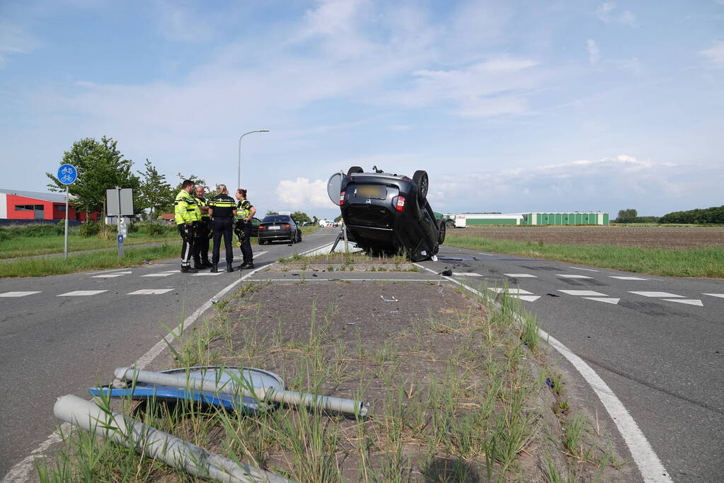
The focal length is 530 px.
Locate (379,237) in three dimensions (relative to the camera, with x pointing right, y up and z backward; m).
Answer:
(0.43, 0.09, -13.08)

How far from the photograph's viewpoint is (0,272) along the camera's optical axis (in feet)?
40.4

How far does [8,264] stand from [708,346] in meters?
14.7

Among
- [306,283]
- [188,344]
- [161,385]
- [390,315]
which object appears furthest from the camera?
[306,283]

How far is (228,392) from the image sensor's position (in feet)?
9.18

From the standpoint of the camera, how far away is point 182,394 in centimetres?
274

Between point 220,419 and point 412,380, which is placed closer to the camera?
point 220,419

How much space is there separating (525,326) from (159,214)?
60.7m

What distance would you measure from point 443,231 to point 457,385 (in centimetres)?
1386

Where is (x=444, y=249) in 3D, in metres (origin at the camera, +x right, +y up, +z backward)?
(3.85, -0.36, -24.75)

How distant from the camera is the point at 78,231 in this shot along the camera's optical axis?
3947cm

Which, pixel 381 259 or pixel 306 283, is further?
pixel 381 259

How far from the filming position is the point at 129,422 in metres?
2.38

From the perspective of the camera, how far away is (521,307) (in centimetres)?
610

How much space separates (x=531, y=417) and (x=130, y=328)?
4627 millimetres

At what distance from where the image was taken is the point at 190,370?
10.7 feet

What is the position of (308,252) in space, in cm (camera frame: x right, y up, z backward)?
(-202, -40, -2027)

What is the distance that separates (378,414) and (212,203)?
10.0m

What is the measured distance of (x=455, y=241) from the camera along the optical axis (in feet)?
113

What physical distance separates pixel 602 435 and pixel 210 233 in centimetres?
1173

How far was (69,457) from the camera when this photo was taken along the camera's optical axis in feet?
7.87

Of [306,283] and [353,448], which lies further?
[306,283]

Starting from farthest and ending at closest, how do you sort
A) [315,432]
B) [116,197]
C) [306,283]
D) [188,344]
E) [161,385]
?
[116,197], [306,283], [188,344], [161,385], [315,432]
